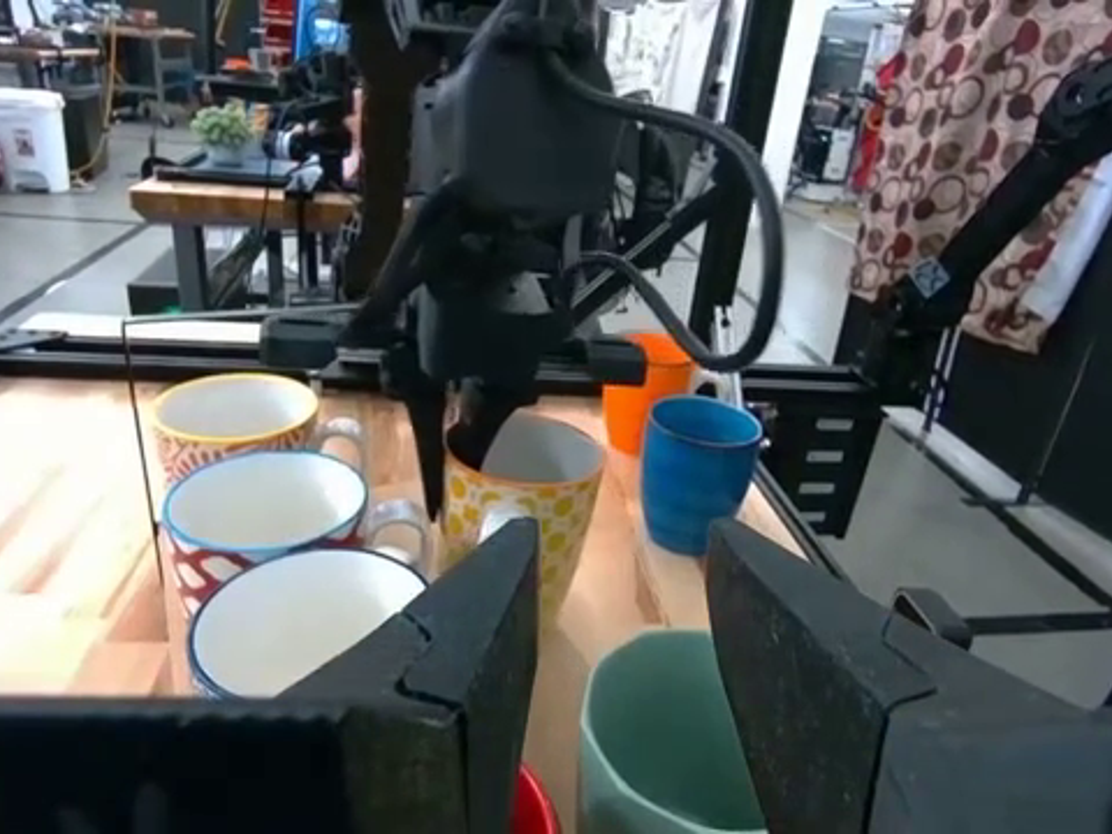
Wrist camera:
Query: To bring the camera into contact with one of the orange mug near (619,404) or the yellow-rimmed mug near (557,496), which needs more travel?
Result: The orange mug
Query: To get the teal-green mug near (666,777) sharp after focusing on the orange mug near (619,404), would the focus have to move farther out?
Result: No
